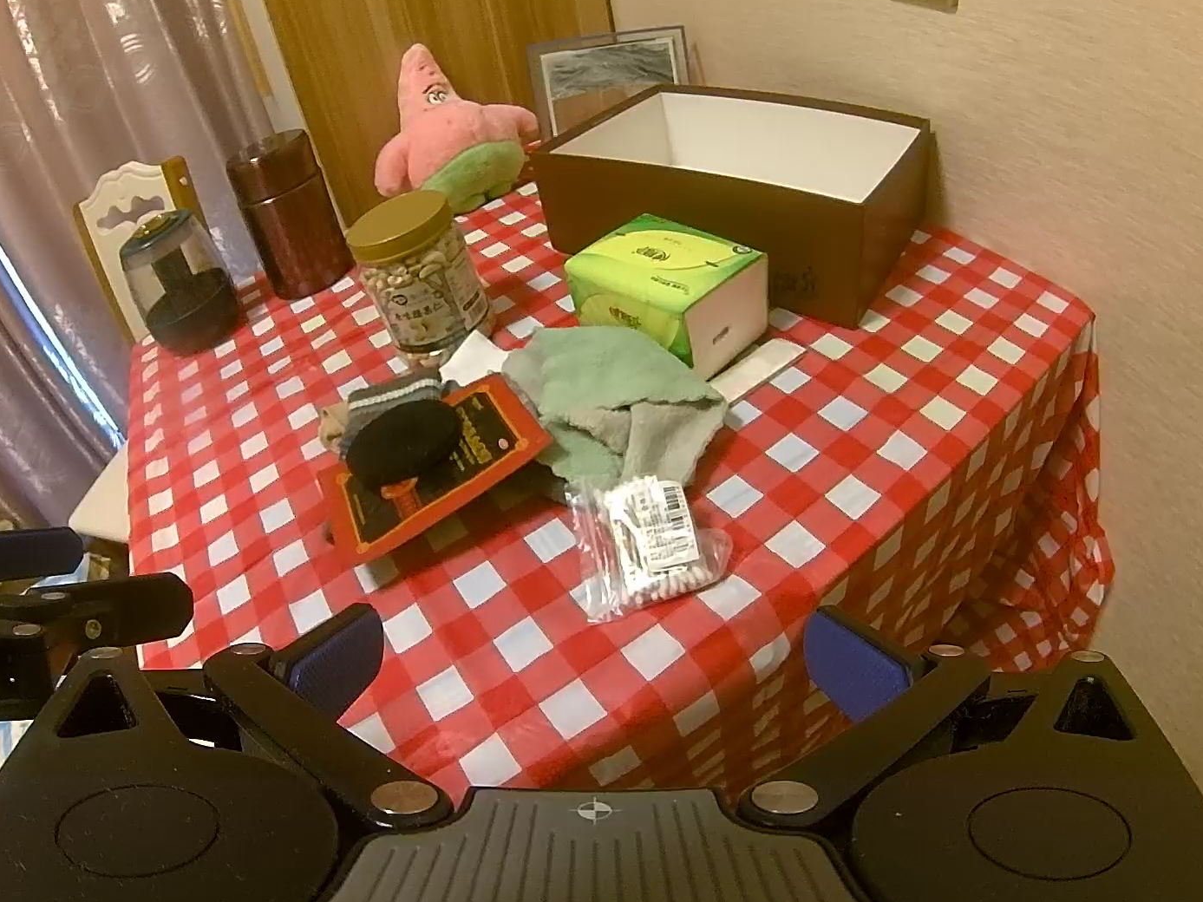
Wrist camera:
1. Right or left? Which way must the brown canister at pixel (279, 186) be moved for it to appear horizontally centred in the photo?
right
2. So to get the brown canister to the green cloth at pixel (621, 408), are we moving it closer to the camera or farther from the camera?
closer
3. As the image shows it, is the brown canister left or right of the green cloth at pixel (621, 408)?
left
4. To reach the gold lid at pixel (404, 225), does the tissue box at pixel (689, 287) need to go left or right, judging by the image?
left
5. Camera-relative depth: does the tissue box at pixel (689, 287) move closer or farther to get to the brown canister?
farther
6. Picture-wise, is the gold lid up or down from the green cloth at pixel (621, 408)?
up
